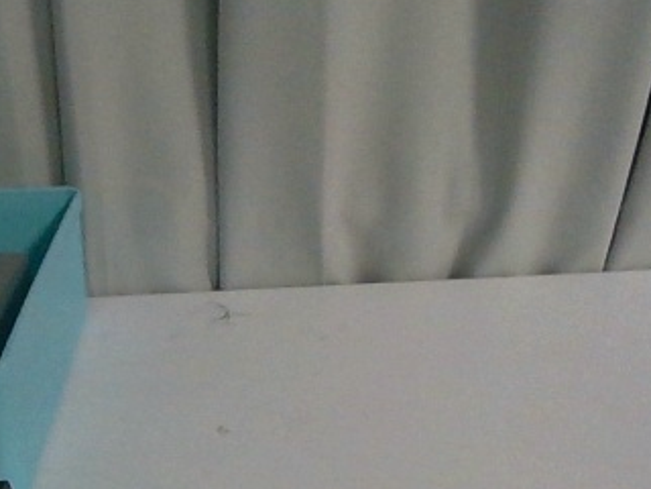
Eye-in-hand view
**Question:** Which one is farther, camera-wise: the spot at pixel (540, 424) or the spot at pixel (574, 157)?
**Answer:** The spot at pixel (574, 157).

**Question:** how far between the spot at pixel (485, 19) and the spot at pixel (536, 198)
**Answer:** 149 mm.

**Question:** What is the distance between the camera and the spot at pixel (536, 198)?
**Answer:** 659 mm.

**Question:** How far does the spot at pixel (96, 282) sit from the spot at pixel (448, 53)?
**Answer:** 320 mm.

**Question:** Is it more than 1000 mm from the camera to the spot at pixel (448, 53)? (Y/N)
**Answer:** N.

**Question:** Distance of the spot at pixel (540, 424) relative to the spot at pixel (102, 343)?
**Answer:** 313 mm.

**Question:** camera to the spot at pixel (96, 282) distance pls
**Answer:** 643 mm.

